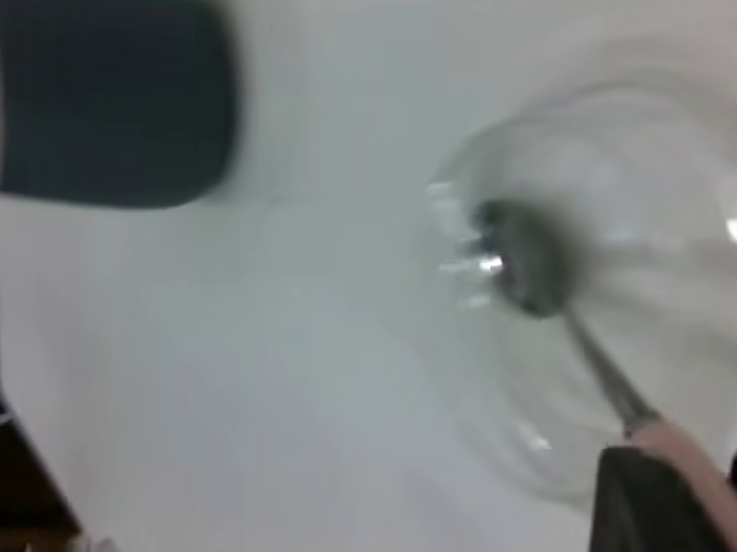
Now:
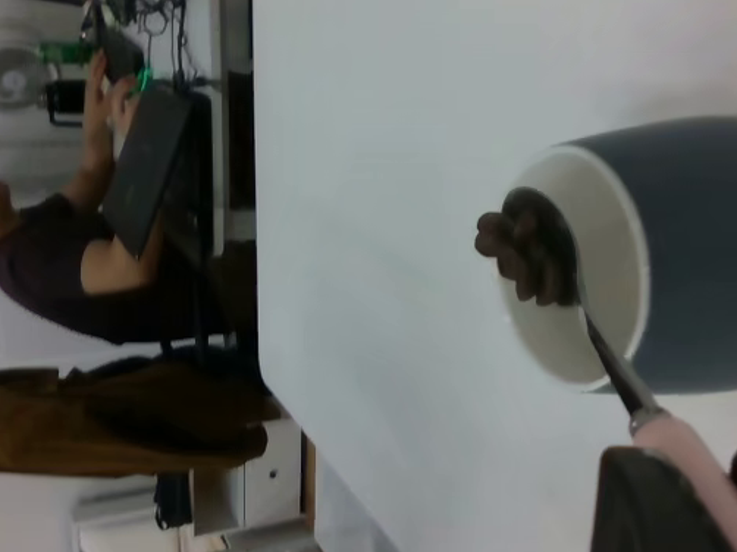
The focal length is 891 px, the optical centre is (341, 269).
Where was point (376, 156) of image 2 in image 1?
hidden
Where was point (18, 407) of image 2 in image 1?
out of view
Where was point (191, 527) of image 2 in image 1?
out of view
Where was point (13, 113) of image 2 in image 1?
out of view
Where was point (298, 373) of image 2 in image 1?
[16, 369]
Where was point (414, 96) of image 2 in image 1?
hidden
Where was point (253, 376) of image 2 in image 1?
hidden
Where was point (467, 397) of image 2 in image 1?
[95, 328]
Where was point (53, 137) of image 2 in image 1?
out of view
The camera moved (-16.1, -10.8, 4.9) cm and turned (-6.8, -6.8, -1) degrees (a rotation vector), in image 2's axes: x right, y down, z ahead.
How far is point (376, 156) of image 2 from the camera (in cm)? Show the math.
In image 1: hidden, so can't triangulate
Depth ≈ 60.8 cm
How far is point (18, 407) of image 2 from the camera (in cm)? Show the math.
In image 1: out of view, so can't triangulate
Depth ≈ 191.3 cm
